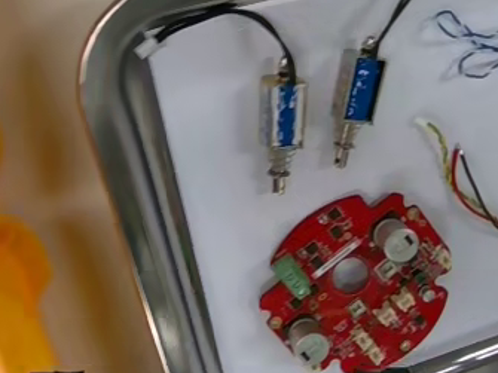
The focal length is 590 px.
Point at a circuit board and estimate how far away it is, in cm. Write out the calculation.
Pixel: (359, 303)
Edge pixels: (284, 344), (432, 226)
Apparent size = √((432 − 284)² + (344 − 226)²) = 189 px
True size ≈ 9.1 cm
Distance = focal length × true size / apparent size = 590 × 9.1 / 189 = 28.4 cm
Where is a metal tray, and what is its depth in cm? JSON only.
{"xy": [156, 248], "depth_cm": 23.2}
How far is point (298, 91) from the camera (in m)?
0.238
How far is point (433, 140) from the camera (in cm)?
27.6
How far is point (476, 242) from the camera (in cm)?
30.0
